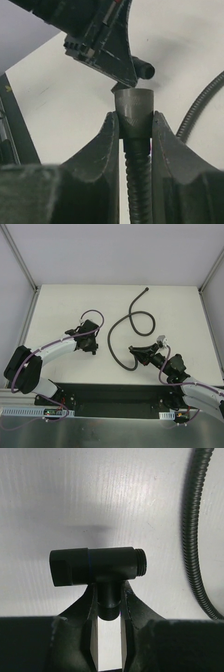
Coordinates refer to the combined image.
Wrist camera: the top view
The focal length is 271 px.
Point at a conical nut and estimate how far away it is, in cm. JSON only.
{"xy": [133, 110], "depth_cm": 13.7}
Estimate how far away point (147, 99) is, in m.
0.14
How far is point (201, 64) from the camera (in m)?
0.41
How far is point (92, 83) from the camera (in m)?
0.49
